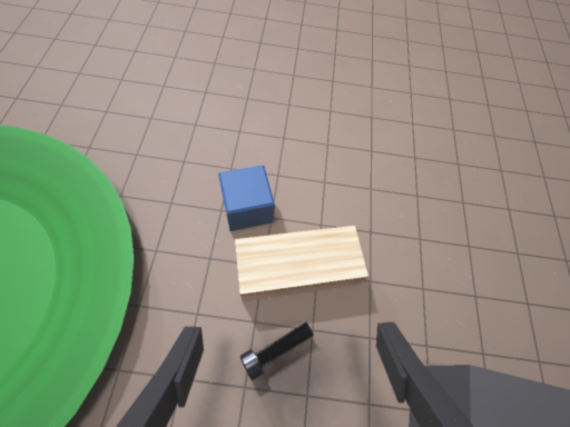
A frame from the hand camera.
Input: Camera-to-cube seen at x=247, y=197 range, in centimeters?
Output: 21.0 centimetres
Input: Out of the bolt seen at x=274, y=349 and pixel x=399, y=133, which is closer in?
Output: the bolt seen at x=274, y=349
Input: Please estimate how far the block seen at x=298, y=262 lies from the cube seen at x=247, y=197. (Unit: centimeters)
Output: 5.3 centimetres
Input: is pixel x=55, y=370 more distant from the lens than pixel x=524, y=389
Reply YES or NO.
Output: YES
Input: Under 40 centimetres from the camera, the block seen at x=298, y=262? Reply YES or NO.
Output: YES
